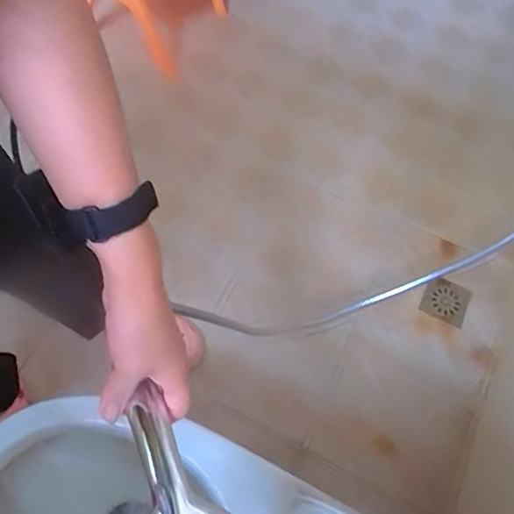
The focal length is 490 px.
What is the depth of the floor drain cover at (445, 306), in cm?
114.8
